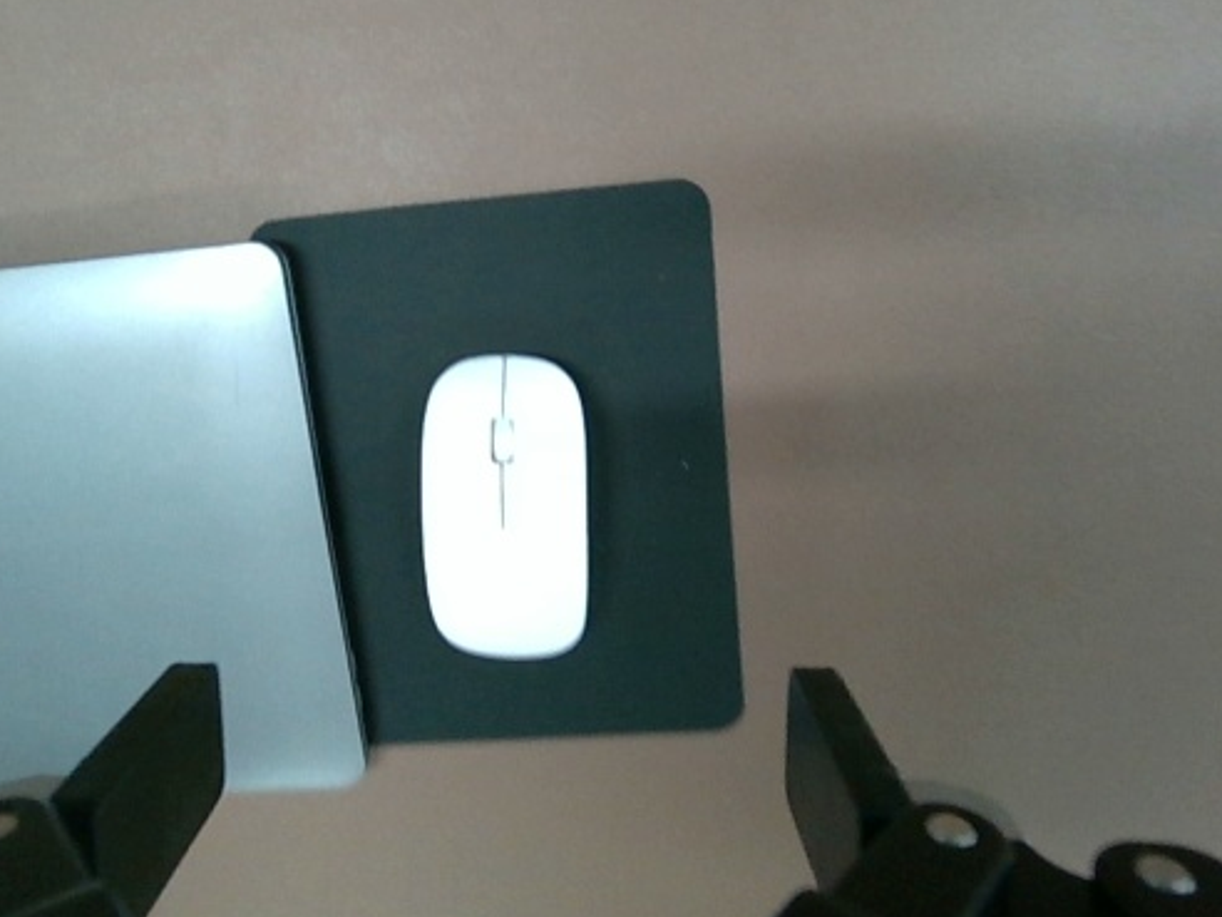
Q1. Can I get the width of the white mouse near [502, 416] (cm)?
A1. 5.8 cm or so.

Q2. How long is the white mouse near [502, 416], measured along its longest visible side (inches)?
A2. 4.3 in end to end.

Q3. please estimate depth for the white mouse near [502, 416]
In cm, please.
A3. The white mouse near [502, 416] sits about 33.4 cm away.

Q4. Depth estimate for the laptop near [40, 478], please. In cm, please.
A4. It's about 35.3 cm away.

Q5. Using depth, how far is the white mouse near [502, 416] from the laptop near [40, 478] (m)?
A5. The distance is about 0.175 m.

